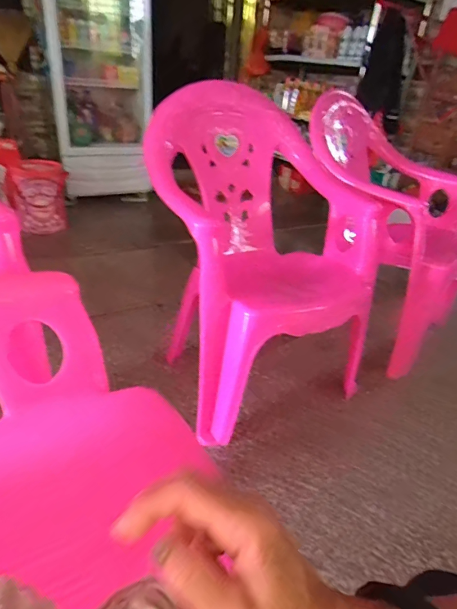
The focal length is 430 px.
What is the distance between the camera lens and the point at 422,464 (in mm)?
1206

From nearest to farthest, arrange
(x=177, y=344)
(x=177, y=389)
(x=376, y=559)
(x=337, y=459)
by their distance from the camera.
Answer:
(x=376, y=559) → (x=337, y=459) → (x=177, y=389) → (x=177, y=344)

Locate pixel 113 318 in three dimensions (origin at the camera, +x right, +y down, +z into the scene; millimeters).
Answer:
(-410, 51, 1527)

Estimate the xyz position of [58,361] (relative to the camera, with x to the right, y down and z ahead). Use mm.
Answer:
(-269, 90, 677)

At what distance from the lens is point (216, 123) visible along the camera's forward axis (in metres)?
1.335

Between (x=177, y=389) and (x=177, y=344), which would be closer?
(x=177, y=389)

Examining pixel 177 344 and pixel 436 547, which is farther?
pixel 177 344

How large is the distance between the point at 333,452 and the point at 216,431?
336 millimetres

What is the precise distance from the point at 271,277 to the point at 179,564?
1054 mm

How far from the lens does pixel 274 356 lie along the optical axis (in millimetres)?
1573

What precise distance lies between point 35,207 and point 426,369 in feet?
7.079

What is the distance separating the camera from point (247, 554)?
0.226 meters

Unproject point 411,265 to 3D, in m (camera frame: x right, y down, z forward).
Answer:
(0.593, -0.127, 1.392)

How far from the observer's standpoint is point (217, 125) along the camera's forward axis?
1339 millimetres

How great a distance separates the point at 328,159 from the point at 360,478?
1.001 meters

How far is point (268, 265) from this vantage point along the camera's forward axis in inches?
49.08

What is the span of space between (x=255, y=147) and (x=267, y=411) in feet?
2.778

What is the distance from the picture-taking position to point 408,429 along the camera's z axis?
130.2cm

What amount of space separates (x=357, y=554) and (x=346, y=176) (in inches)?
42.01

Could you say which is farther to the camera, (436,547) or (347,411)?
(347,411)

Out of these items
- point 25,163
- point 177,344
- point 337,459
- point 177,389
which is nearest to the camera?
point 337,459

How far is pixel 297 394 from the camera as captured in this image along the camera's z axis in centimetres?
141.7

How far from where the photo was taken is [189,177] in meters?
1.322
